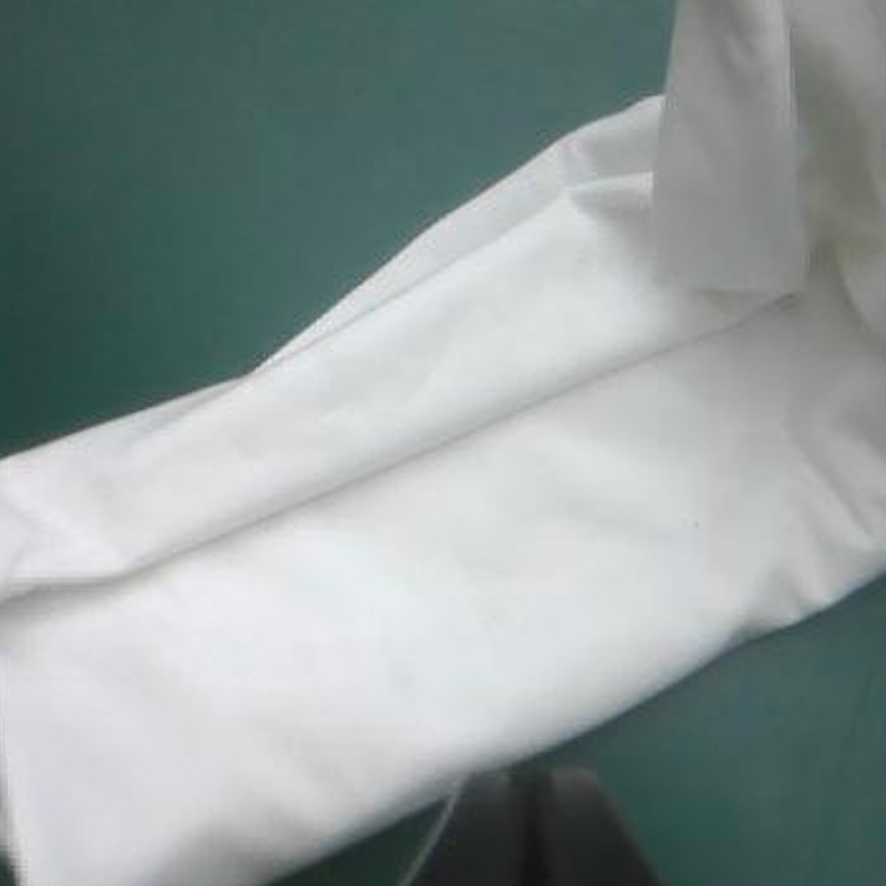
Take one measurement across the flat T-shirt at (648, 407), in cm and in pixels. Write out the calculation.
Actual size ≈ 15.2 cm
Opposite edges: (503, 180), (788, 626)
Size in pixels = √((788 − 503)² + (626 − 180)²) = 529 px
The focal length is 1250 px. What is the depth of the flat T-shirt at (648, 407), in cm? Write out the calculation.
Distance = focal length × actual size / size in pixels = 1250 × 15.2 / 529 = 35.9 cm
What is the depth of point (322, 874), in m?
0.346
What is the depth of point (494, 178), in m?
0.372
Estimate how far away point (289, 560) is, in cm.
34.4
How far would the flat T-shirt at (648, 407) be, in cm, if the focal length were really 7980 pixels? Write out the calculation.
Distance = focal length × actual size / size in pixels = 7980 × 15.2 / 529 = 229.3 cm
